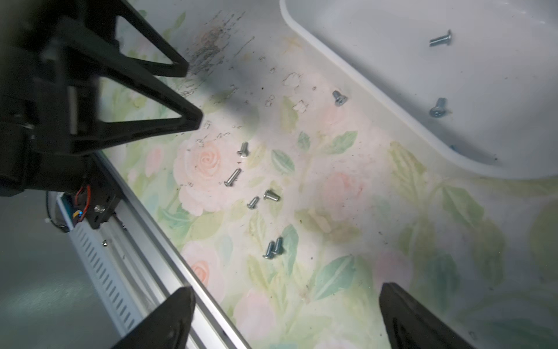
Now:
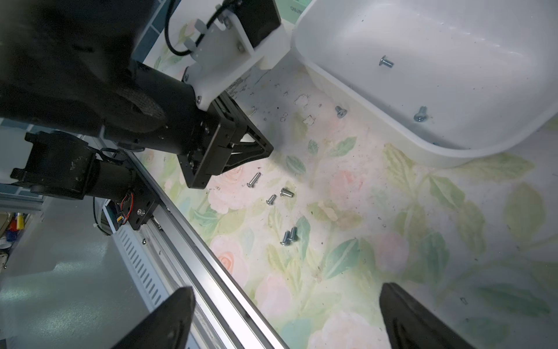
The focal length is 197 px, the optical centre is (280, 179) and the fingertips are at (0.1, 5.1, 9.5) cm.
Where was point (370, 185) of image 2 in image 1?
[372, 193]
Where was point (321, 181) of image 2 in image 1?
[313, 184]
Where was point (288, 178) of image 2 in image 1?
[273, 178]
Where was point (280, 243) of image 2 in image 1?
[263, 256]
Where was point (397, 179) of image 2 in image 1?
[404, 187]
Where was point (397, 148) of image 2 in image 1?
[406, 148]
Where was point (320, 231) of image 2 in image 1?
[310, 243]
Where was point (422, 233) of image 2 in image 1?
[430, 254]
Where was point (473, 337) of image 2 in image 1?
out of view
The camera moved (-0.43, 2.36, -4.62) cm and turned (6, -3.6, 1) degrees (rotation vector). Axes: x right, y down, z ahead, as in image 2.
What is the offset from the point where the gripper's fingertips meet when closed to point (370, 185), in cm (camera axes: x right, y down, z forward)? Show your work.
In image 1: (372, 193)
Lens distortion: small
Without the rotation = (372, 193) rotated by (-6, 3.6, -1) degrees = (389, 213)
Disparity in y = 213 - 185 = 28 px
Pixels from centre = 213 - 179 = 34 px
Depth = (focal length * move down - pixels from centre * move ahead) / disparity = (197 * 2.36 - 34 * (-4.62)) / 28 = (464.92 - (-157.08)) / 28 = 622 / 28 = 22.2 cm
Right of the camera = (x - centre x) * depth / focal length = (370 - 280) * 22.2 / 197 = 10.1 cm
Down from the camera = (y - centre y) * depth / focal length = (185 - 179) * 22.2 / 197 = 0.7 cm
From the fingertips = (right, down, depth) - fingertips = (10.1, 0.7, 22.2) - (0.1, 5.1, 9.5) = (10.0, -4.4, 12.7) cm
Would closing now pinch that exact spot? no
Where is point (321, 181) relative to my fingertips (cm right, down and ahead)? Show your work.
In image 1: (313, 184)
Lens distortion: small
Without the rotation = (313, 184) rotated by (-6, 3.6, -1) degrees = (326, 204)
Disparity in y = 204 - 181 = 23 px
Pixels from centre = 204 - 179 = 25 px
Depth = (focal length * move down - pixels from centre * move ahead) / disparity = (197 * 2.36 - 25 * (-4.62)) / 23 = (464.92 - (-115.5)) / 23 = 580.42 / 23 = 25.2 cm
Right of the camera = (x - centre x) * depth / focal length = (321 - 280) * 25.2 / 197 = 5.2 cm
Down from the camera = (y - centre y) * depth / focal length = (181 - 179) * 25.2 / 197 = 0.3 cm
From the fingertips = (right, down, depth) - fingertips = (5.2, 0.3, 25.2) - (0.1, 5.1, 9.5) = (5.1, -4.8, 15.7) cm
Would closing now pinch that exact spot? no
